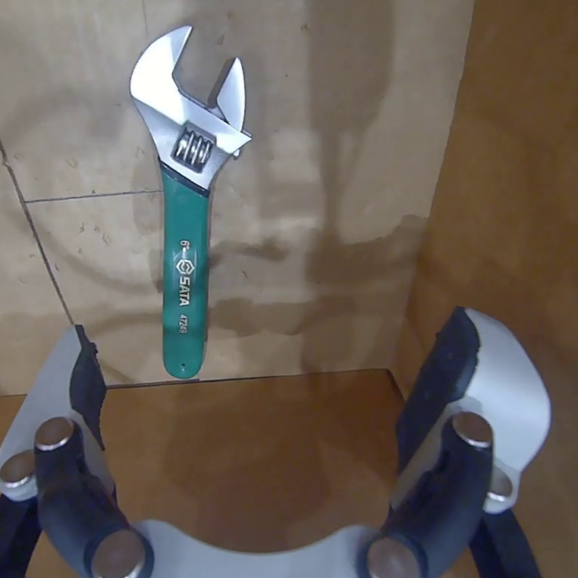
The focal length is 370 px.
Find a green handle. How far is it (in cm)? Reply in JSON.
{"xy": [184, 201], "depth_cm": 14.6}
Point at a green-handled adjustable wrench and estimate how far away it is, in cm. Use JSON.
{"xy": [195, 136], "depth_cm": 13.2}
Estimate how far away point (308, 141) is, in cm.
14.3
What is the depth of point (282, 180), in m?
0.15
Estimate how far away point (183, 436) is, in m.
0.19
